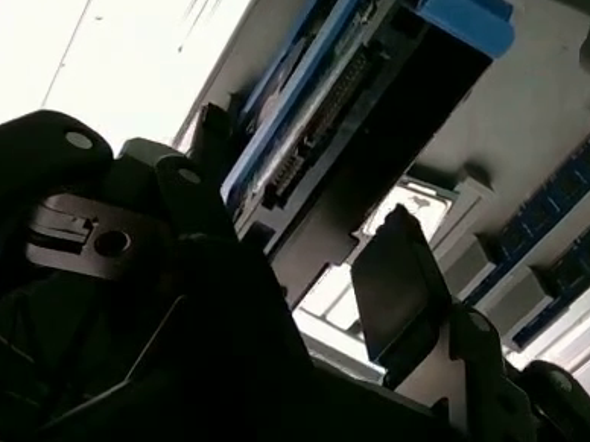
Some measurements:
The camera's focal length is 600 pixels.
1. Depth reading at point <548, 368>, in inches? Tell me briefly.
Around 5 inches.
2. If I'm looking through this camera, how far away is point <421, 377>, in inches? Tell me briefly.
Maybe 5 inches.
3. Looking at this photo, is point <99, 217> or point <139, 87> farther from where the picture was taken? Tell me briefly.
point <139, 87>
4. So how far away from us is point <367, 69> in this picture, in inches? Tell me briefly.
5 inches, roughly.
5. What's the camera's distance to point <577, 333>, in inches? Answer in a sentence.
It's about 14 inches away.
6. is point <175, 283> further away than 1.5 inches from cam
Yes
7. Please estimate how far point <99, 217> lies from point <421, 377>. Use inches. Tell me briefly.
Somewhere around 3 inches.
